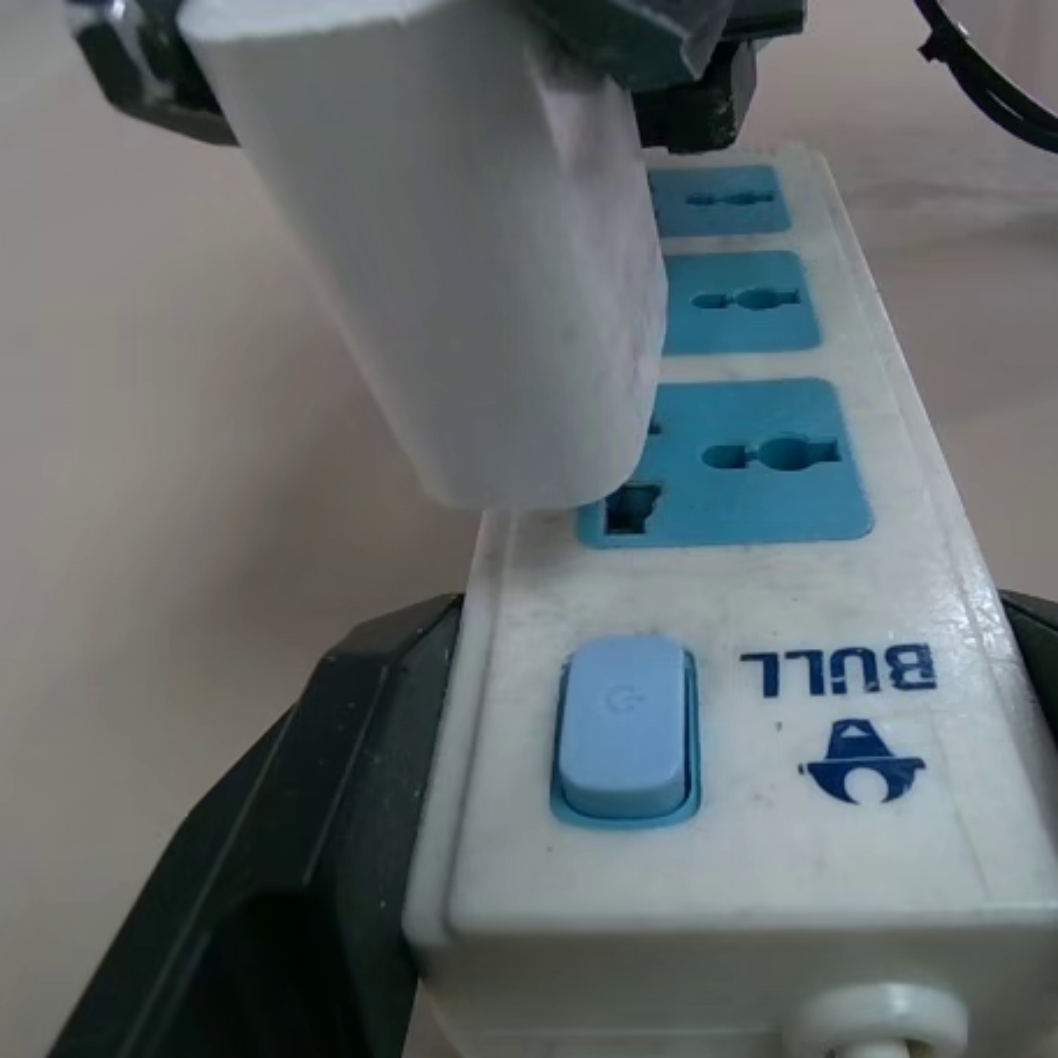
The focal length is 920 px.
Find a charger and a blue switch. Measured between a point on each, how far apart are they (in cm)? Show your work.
Charger: at (448, 256), depth ≈ 7.0 cm
Blue switch: at (627, 734), depth ≈ 7.9 cm
Difference in the image plane ≈ 4.1 cm
Depth difference = 7.9 - 7.0 = 0.9 cm
Straight-line distance = √(difference in the image plane² + depth difference²) = √(4.1² + 0.9²) = 4.2 cm
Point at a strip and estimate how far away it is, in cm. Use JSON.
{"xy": [820, 769], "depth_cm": 8.0}
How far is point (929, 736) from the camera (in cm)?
8.1
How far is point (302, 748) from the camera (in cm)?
7.2
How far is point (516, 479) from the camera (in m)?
0.089
